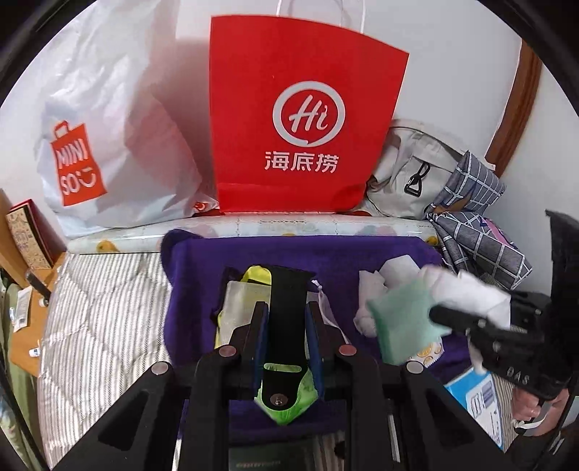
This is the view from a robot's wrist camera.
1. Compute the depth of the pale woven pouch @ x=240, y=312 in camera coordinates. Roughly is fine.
18 centimeters.
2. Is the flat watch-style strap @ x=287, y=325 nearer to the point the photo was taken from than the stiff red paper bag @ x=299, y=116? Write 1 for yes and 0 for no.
1
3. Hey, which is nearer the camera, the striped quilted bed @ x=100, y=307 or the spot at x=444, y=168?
The striped quilted bed @ x=100, y=307.
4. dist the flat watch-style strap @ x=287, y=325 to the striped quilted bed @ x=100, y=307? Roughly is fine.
25 centimeters.
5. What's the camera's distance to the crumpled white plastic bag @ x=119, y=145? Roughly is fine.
15 centimeters.
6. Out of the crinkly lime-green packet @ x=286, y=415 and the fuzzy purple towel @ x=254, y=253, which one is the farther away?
The fuzzy purple towel.
